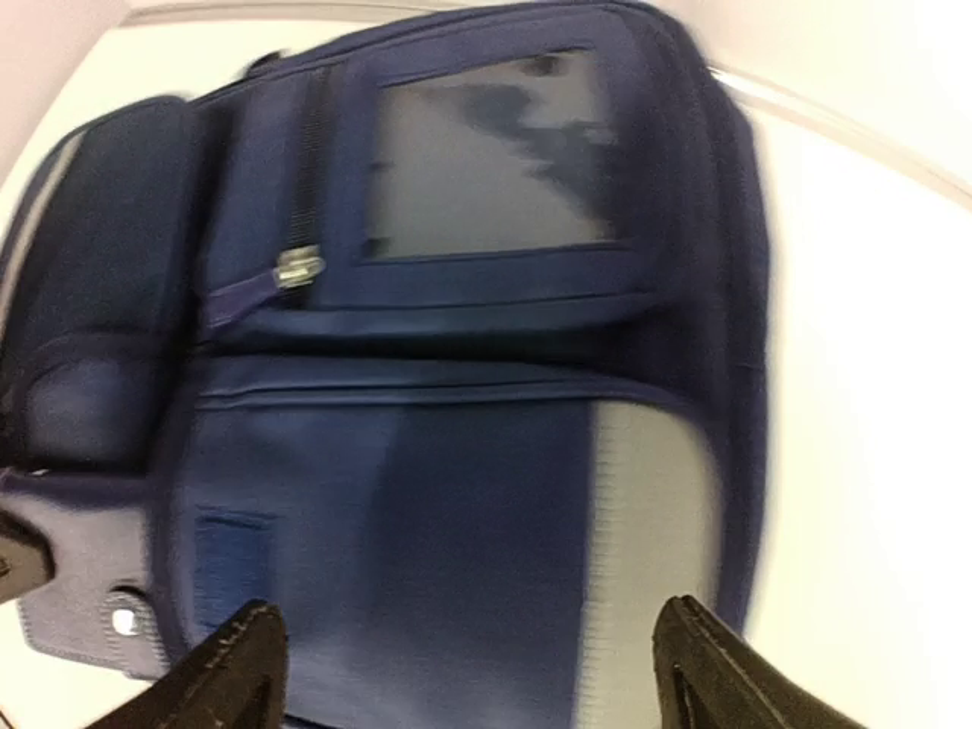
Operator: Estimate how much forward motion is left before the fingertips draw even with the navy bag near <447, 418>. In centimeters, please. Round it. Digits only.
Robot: 6
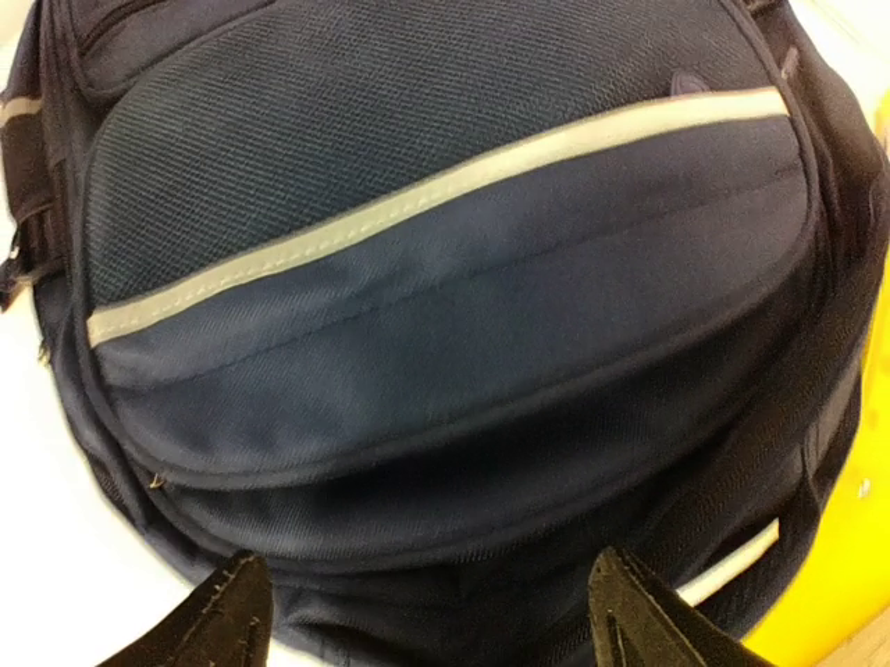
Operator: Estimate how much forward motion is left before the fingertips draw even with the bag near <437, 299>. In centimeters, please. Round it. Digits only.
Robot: 5
